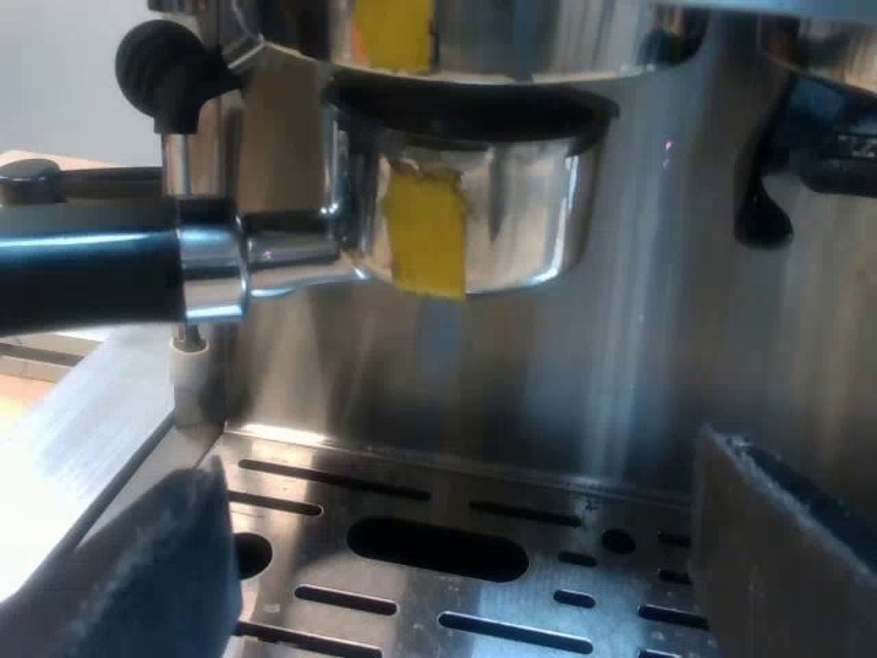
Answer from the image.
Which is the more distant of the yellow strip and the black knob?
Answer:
The more distant is the black knob.
